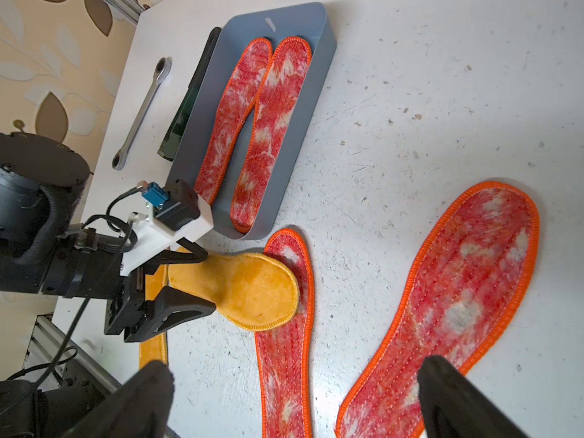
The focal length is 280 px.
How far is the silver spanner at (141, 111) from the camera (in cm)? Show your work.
Real size ≈ 23.2 cm
Edges: (114, 169), (167, 57)
Apparent size = √((167 - 114)² + (169 - 57)²) = 124 px
Depth = focal length · real size / apparent size = 280 · 23.2 / 124 = 52.4 cm
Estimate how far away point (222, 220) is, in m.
0.378
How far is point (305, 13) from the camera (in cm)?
33.9
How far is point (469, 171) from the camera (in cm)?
23.6
